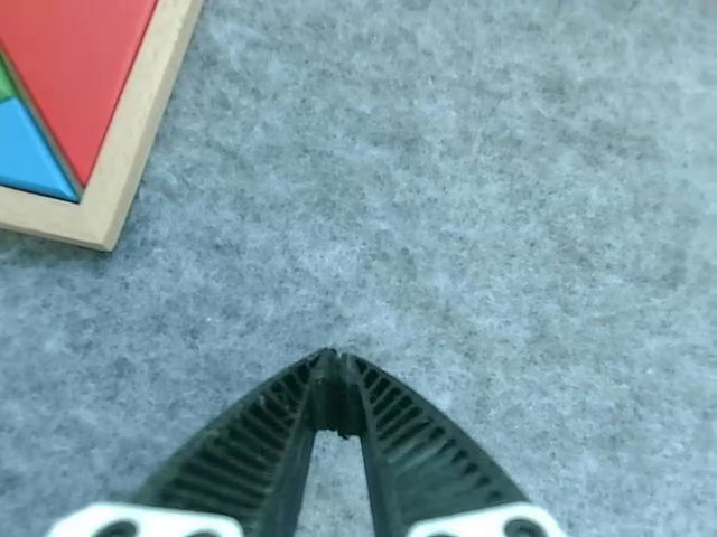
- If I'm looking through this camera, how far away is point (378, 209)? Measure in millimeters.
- ~157 millimeters
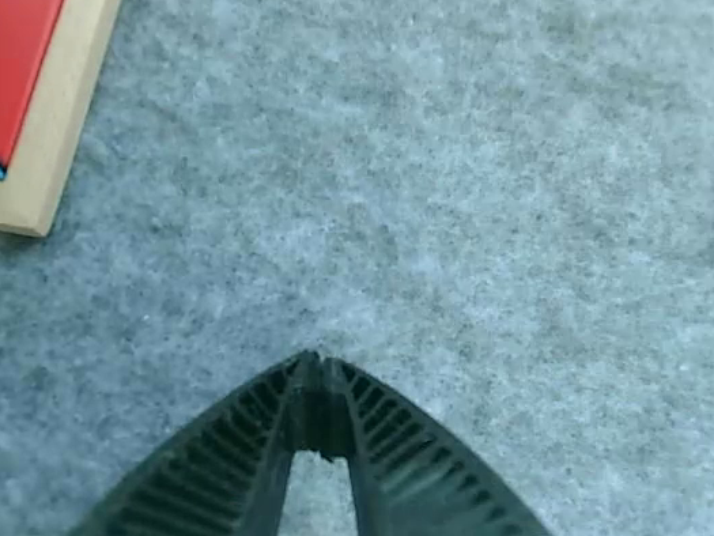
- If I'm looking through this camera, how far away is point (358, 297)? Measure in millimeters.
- ~150 millimeters
